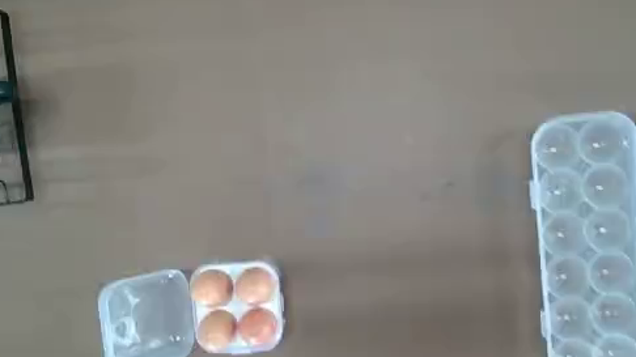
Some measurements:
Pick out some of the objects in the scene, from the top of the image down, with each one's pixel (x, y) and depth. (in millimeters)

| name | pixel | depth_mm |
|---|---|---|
| brown egg | [255, 285] | 565 |
| brown egg | [211, 287] | 555 |
| clear plastic egg tray | [236, 307] | 578 |
| brown egg | [258, 326] | 556 |
| brown egg | [217, 328] | 559 |

